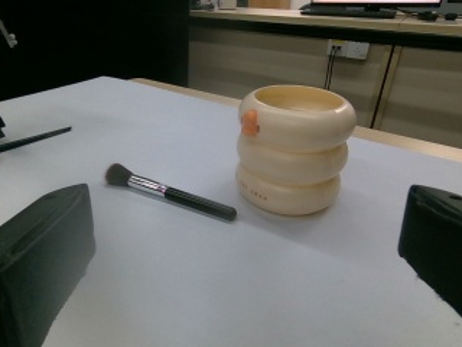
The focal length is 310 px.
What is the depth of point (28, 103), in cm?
55.3
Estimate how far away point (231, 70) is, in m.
1.73
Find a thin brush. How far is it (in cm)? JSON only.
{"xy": [9, 146], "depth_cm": 39.8}
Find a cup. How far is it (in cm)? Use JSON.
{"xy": [295, 148], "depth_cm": 24.9}
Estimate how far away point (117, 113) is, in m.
0.51
